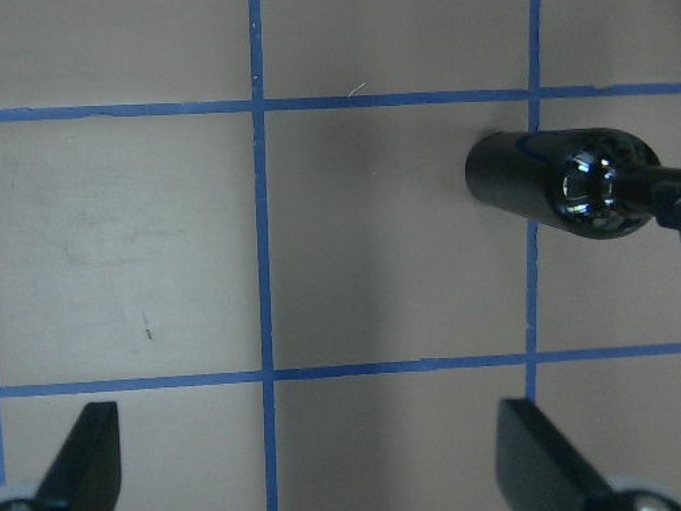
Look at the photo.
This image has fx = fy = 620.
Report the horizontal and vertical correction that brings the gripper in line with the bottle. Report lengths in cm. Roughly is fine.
19 cm right; 4 cm up

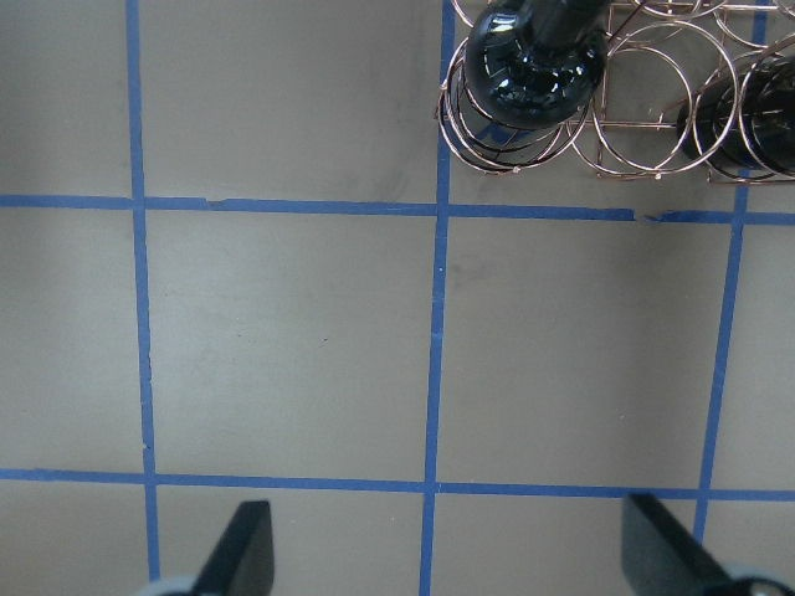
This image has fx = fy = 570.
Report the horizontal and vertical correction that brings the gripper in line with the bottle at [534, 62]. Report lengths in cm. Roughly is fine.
5 cm right; 16 cm up

